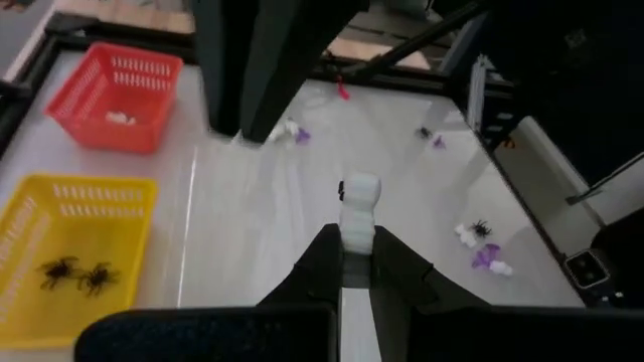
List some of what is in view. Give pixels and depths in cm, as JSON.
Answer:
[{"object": "white lumpy trinket", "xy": [358, 205], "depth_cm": 10.6}, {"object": "yellow basket", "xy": [70, 250], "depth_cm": 31.5}, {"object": "orange basket", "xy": [116, 96], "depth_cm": 46.2}]

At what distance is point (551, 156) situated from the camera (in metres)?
2.388

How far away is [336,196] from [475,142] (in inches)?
13.51

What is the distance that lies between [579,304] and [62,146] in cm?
70.5

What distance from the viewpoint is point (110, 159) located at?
396 mm

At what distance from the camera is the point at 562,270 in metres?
0.477

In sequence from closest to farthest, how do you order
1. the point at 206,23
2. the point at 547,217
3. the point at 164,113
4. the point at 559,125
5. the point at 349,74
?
the point at 206,23, the point at 164,113, the point at 349,74, the point at 547,217, the point at 559,125

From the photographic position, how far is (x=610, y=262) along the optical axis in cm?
43.7

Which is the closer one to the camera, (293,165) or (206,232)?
(206,232)

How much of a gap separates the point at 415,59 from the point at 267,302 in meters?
0.795

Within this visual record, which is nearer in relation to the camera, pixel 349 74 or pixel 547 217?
pixel 349 74

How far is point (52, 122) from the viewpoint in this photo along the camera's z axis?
1.336 feet

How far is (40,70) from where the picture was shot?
0.441m

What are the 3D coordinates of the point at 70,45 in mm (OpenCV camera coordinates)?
(-385, -210, 489)

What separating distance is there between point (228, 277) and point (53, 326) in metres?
0.148

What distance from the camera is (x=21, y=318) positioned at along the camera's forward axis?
0.271 metres

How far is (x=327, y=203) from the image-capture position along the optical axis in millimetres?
441

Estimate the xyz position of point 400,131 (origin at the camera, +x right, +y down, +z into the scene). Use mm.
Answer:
(137, -96, 589)
